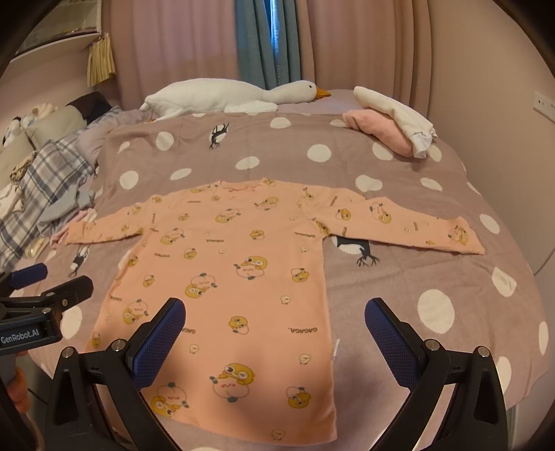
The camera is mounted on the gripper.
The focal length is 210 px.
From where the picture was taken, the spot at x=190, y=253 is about 337 mm away.
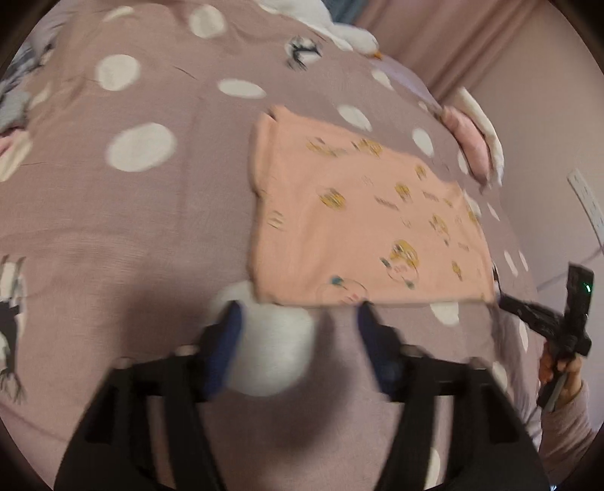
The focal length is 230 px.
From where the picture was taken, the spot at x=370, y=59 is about 683 mm away.
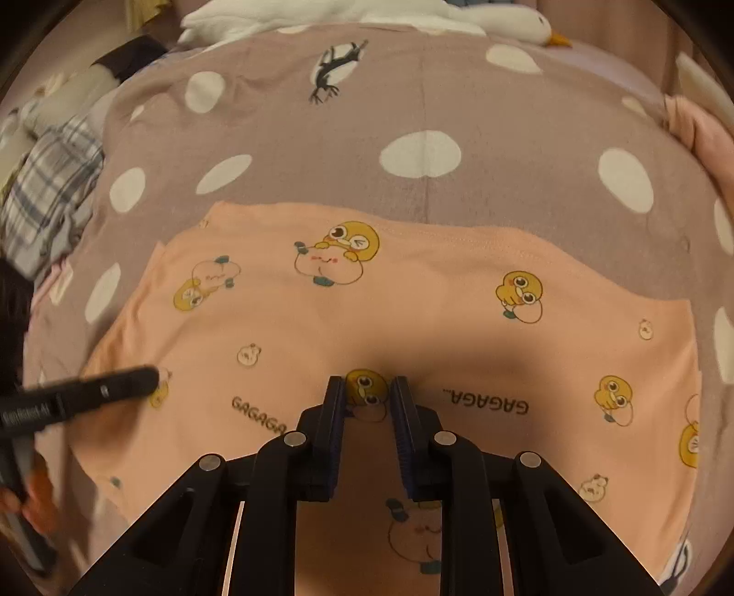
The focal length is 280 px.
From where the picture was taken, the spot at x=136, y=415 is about 128 mm away.
